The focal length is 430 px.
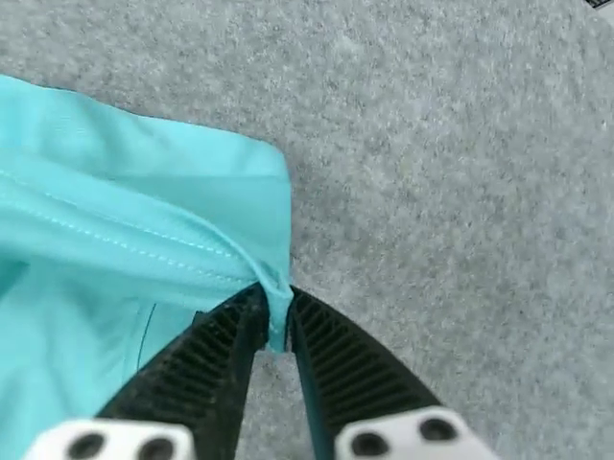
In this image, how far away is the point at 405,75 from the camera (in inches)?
9.33

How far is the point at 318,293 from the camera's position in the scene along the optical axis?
234mm

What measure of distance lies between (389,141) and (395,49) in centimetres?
5.0

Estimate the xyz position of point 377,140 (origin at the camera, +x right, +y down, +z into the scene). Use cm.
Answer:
(4.1, -4.5, 23.7)

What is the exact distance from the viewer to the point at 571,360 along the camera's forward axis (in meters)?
0.270

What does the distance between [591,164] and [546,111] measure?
45 millimetres

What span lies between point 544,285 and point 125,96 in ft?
0.843

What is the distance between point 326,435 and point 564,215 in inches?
9.59

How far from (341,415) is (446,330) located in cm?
18.7

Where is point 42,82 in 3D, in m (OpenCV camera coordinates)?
(-0.123, -0.067, 0.208)

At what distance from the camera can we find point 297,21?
228 mm

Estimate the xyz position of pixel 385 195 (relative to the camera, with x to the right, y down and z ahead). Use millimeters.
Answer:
(46, -15, 239)

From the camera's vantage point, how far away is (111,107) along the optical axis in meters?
0.191

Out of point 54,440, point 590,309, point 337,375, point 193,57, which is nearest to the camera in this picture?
point 54,440

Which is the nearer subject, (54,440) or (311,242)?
(54,440)

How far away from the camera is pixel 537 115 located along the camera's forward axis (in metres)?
0.253

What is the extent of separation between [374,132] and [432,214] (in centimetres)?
5.6

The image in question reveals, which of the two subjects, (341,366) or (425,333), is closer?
(341,366)

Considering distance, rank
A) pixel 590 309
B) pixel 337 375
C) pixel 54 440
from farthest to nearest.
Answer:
pixel 590 309 > pixel 337 375 > pixel 54 440

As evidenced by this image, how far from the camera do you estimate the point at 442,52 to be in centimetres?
24.0

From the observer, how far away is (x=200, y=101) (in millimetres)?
220

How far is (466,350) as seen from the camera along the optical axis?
25.4cm
